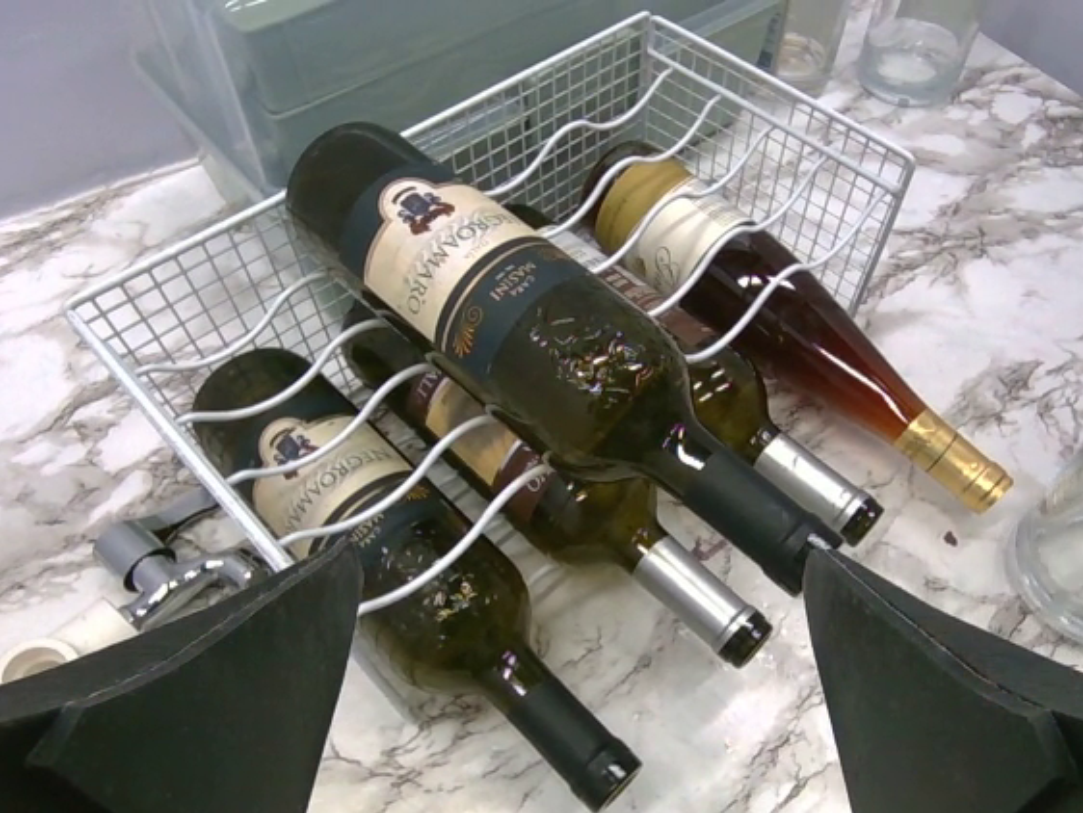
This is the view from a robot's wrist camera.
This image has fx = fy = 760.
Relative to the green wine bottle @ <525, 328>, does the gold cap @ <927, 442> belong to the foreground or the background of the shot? the background
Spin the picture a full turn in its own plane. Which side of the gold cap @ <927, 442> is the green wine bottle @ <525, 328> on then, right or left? left
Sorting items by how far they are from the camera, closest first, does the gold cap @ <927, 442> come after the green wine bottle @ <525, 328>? yes
